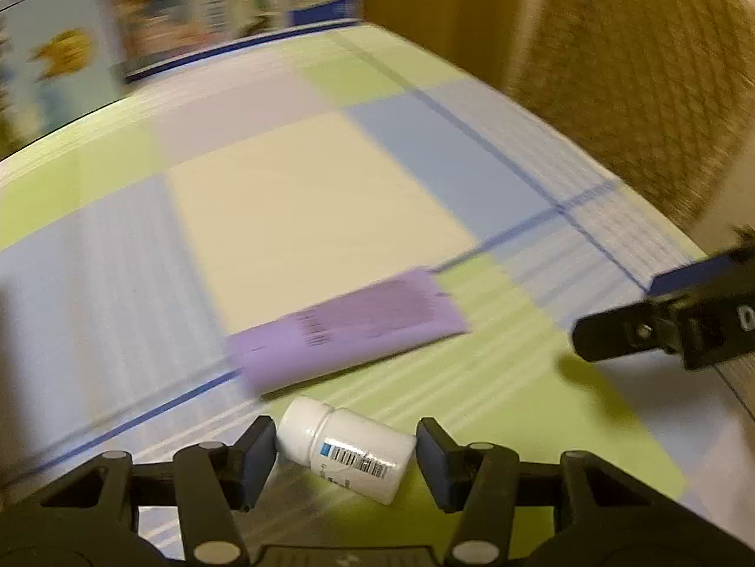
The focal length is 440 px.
Query: Robot gripper fingers open to 1 cm: is the white bottle too wide to fit between them?
A) No
B) Yes
Result: B) Yes
Query: Is the purple tube broader than 2 cm?
A) No
B) Yes
Result: B) Yes
Query: In the image, should the white bottle move up or down to reach the purple tube?
A) down
B) up
Result: B) up
Query: Against the white bottle as a reference, what is the depth of the purple tube relative to the camera? Pick farther or closer.
A) farther
B) closer
Result: A) farther
